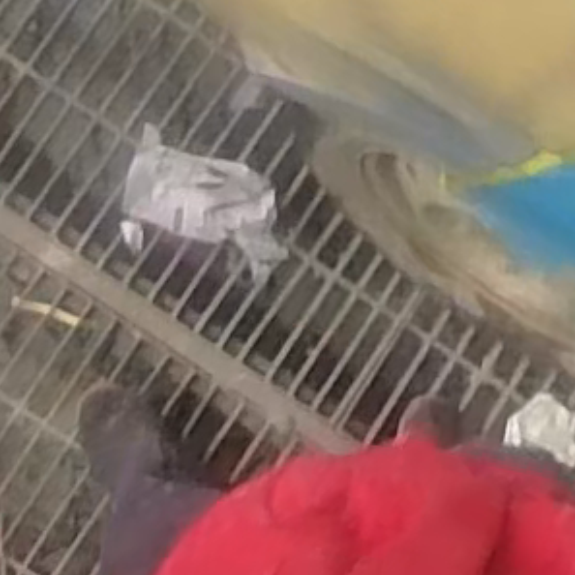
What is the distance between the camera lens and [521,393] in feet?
5.274

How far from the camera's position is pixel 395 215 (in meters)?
1.498

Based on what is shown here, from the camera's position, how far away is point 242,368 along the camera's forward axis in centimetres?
156.5

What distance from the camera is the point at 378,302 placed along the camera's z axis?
5.172 feet

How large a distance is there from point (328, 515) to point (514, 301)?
1.041 m

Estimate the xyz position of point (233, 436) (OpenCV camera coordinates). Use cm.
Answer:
(-7.6, 20.4, 156.1)

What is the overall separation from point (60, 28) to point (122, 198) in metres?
0.266

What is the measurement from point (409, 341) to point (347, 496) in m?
1.115

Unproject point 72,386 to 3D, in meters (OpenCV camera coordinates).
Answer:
(-0.301, 0.138, 1.564)

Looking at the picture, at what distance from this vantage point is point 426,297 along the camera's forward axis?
5.179ft

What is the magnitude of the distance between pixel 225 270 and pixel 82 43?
0.382m

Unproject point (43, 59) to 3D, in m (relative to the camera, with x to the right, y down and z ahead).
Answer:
(-0.345, -0.323, 1.552)

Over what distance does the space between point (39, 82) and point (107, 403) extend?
462mm

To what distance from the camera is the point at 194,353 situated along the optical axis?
1555mm

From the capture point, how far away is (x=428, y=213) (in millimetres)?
1331

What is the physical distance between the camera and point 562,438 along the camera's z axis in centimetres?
157.3

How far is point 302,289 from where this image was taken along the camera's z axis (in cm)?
156.3

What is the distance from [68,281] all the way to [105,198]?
126mm
